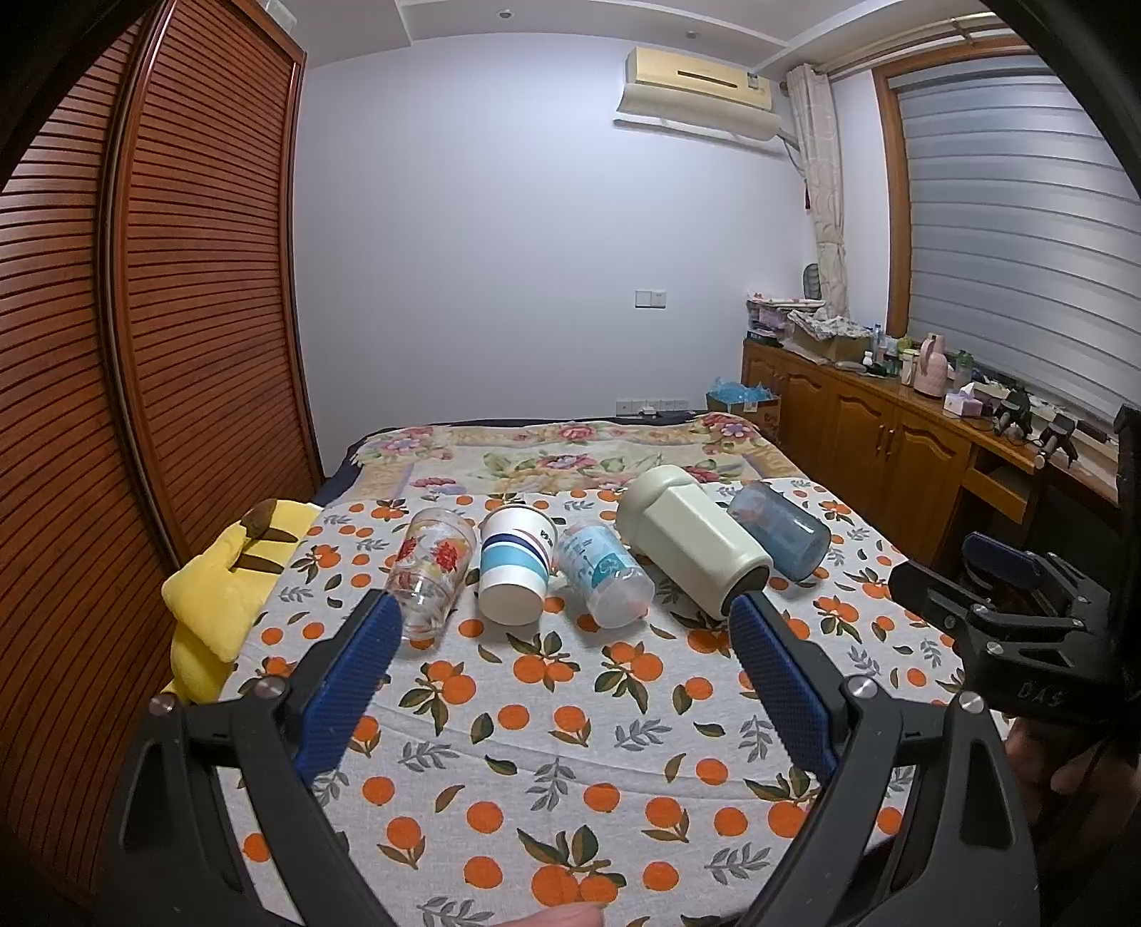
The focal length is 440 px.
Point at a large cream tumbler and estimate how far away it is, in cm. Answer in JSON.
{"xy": [690, 547], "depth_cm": 33.7}
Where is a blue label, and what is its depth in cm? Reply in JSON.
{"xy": [605, 582], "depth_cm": 31.8}
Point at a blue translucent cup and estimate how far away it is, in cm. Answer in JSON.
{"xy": [781, 530], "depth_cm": 38.0}
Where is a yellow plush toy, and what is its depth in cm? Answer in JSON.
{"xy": [222, 578], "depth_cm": 43.9}
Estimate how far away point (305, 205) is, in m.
1.64
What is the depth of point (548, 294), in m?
2.09
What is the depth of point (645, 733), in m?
0.25
